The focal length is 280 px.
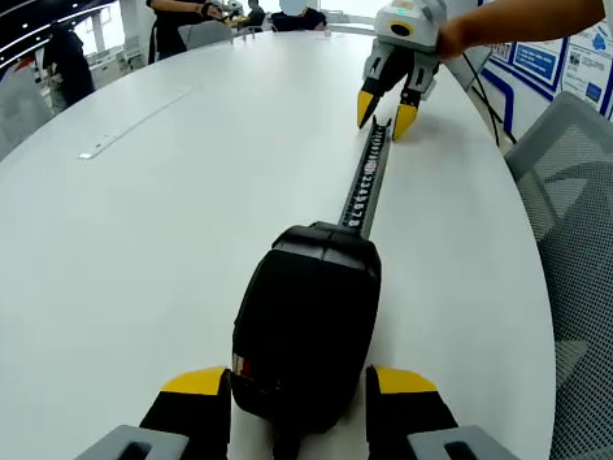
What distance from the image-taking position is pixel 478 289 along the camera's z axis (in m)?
0.173

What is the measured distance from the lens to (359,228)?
0.661 ft

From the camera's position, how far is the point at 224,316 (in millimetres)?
160

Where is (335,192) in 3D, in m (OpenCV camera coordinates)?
(0.026, -0.033, 0.245)

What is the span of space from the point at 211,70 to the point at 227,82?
17.9cm

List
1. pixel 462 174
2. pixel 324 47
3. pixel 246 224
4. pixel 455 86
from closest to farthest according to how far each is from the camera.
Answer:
pixel 246 224, pixel 462 174, pixel 455 86, pixel 324 47

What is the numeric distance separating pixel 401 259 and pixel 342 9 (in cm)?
554.6

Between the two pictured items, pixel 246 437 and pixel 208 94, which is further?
pixel 208 94

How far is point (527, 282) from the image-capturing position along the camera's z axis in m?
0.175

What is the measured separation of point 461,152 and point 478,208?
120 millimetres

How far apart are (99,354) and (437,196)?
1.018 feet

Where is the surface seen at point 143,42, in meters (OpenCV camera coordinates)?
(-2.986, -3.498, 3.531)

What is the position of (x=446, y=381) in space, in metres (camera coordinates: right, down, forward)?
(0.082, 0.087, 0.128)

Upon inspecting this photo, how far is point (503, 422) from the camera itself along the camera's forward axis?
0.103m

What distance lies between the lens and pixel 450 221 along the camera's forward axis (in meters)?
0.223

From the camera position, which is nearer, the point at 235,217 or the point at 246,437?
the point at 246,437

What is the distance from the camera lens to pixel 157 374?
0.129 metres

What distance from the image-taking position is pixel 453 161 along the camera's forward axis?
29.8cm

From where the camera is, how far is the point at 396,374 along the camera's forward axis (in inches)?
3.66

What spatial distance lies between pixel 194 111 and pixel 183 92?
145 millimetres

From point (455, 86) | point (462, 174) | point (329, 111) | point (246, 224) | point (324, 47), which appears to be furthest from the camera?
point (324, 47)

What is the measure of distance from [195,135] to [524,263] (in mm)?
402

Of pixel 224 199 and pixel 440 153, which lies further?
pixel 440 153
